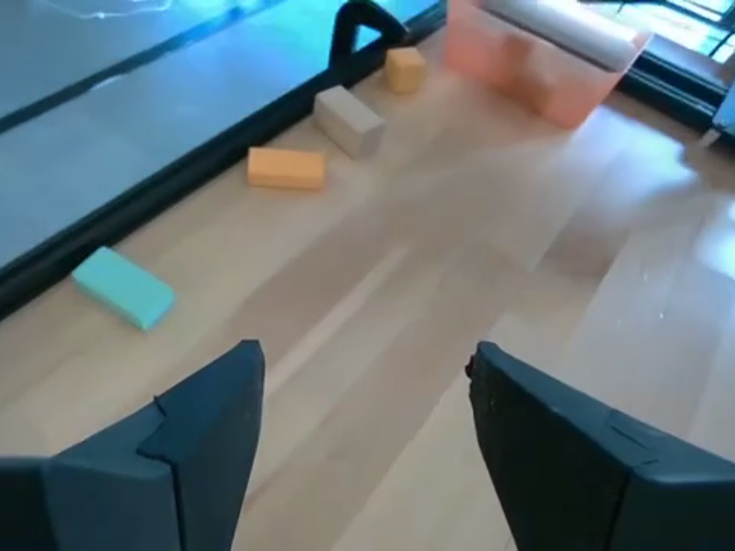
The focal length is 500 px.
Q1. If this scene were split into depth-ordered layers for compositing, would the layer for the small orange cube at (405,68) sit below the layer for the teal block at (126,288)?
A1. yes

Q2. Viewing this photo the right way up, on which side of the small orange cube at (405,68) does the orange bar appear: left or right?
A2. left

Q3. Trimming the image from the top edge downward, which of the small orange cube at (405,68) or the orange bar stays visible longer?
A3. the orange bar

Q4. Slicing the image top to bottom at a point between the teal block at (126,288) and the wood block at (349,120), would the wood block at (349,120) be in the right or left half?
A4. right

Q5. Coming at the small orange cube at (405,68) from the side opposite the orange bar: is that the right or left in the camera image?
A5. right

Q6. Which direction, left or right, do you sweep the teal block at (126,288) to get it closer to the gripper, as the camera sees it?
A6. right

